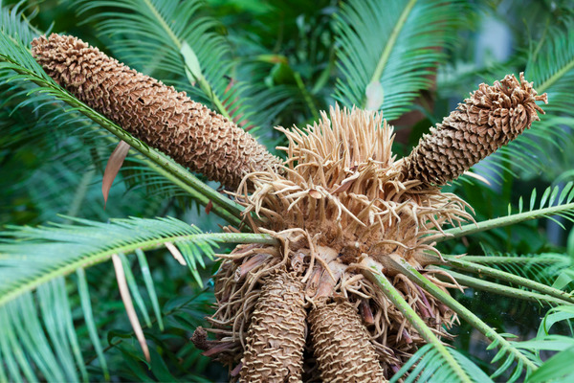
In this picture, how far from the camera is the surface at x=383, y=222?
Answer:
104.0 cm.
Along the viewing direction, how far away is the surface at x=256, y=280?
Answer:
101.9 cm.
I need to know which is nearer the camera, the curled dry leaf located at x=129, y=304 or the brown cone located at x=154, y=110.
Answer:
The curled dry leaf.
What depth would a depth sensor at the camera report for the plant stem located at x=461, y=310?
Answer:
96.9 cm.
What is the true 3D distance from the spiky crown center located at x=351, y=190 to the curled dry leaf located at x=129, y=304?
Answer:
37.8 cm.
